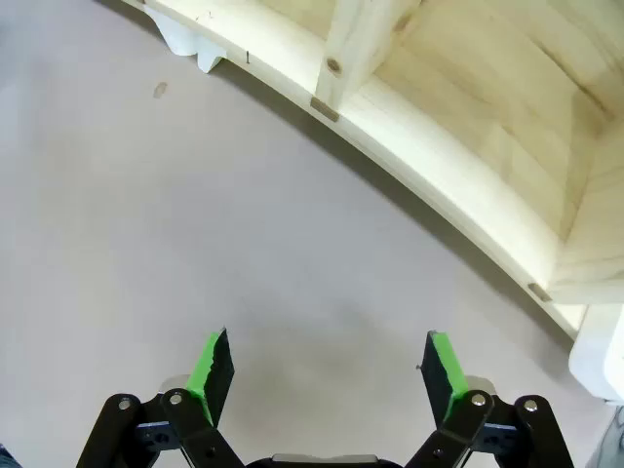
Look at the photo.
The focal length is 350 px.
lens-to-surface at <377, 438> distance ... 24.2 centimeters.
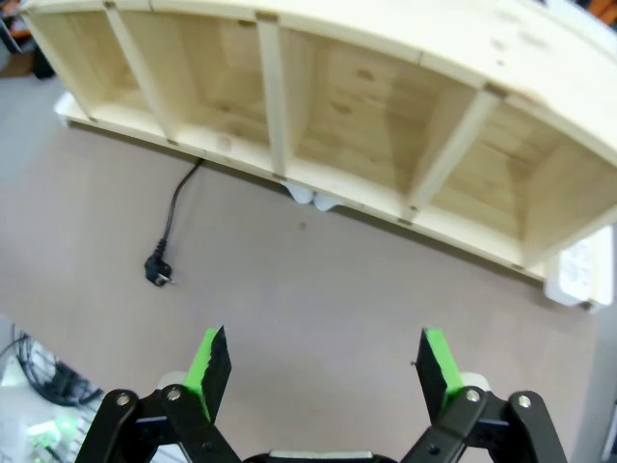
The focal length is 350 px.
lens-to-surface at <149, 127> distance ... 51.1 centimeters.
